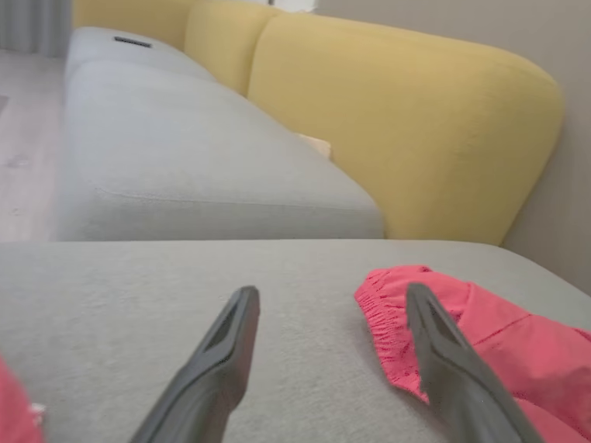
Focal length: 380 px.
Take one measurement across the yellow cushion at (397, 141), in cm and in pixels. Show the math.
Physical span ~ 41.4 cm
Endpoints: (383, 215), (418, 32)
Apparent span = sqrt((418 - 383)**2 + (215 - 32)**2) = 186 px
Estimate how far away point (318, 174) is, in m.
0.795
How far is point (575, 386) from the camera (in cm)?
27.3
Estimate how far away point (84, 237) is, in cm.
52.4
